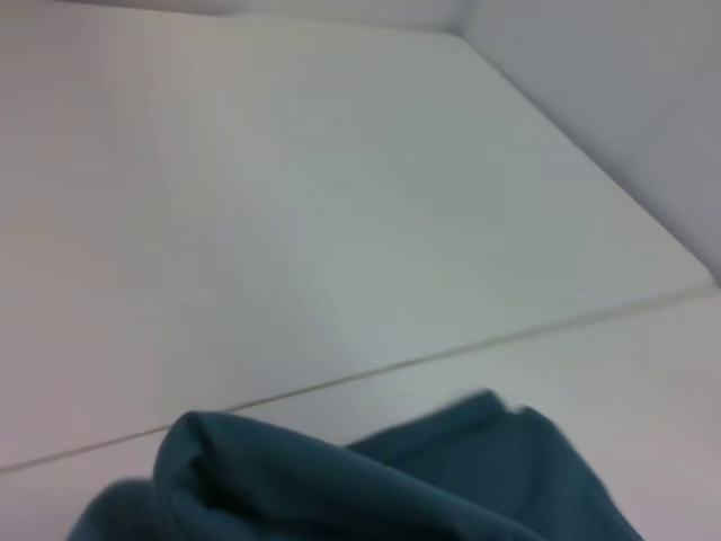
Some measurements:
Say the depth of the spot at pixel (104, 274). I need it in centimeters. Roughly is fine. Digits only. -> 51
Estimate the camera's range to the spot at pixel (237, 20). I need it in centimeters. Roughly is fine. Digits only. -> 88
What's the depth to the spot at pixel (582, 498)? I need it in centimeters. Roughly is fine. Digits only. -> 49
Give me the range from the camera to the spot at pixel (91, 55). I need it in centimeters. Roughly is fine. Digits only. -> 72
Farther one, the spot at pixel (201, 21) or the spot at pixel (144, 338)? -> spot at pixel (201, 21)
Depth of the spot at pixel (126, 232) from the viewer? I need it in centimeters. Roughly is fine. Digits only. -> 55
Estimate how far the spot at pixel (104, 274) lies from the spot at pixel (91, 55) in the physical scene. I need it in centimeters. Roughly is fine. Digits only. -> 32
